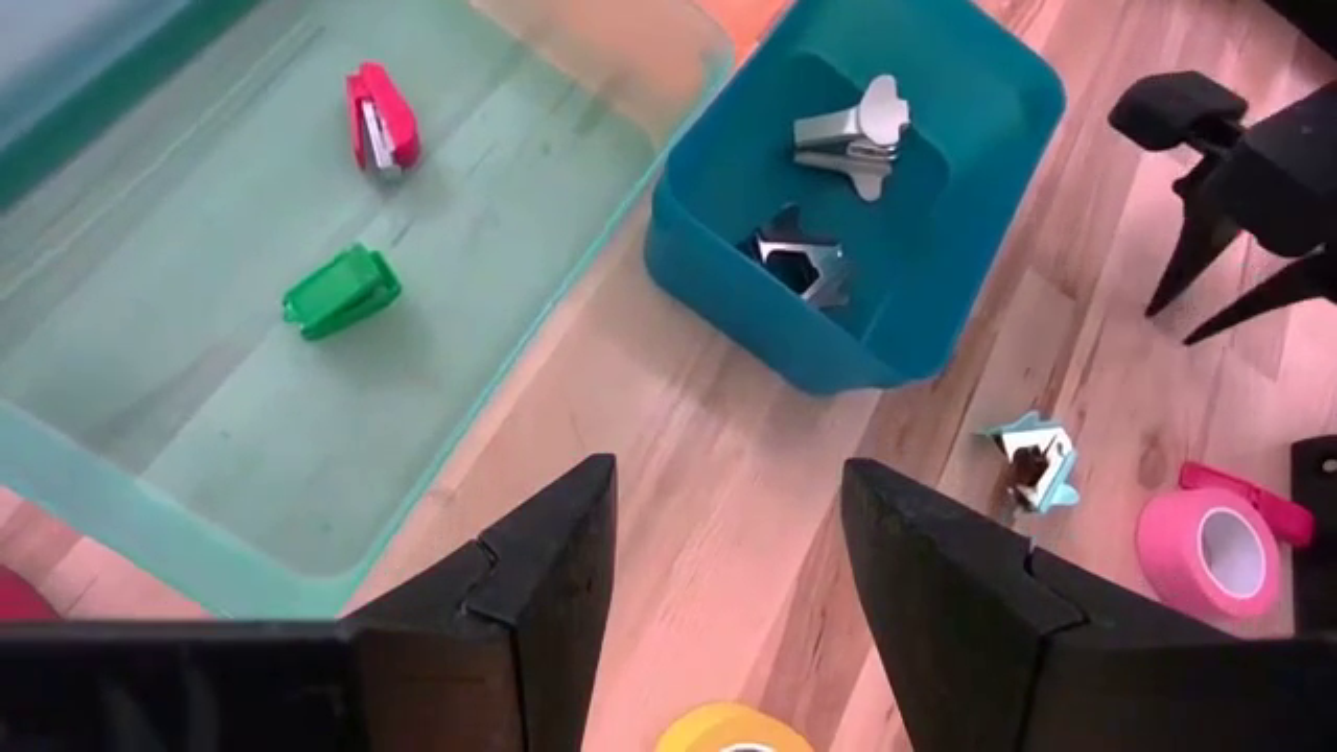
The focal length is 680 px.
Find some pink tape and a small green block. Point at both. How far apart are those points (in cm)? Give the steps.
Pink tape: at (1208, 556), depth: about 32.8 cm
Small green block: at (349, 289), depth: about 23.8 cm
Gap across the image: about 39.5 cm
Depth gap = 32.8 - 23.8 = 9.0 cm
Distance = sqrt(gap across the image^2 + depth gap^2) = sqrt(39.5^2 + 9.0^2) = 40.5 cm
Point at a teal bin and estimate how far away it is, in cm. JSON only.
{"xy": [982, 90], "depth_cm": 33.2}
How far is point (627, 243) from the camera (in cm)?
29.9
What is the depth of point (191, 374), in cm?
23.6
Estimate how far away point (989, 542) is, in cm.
7.5
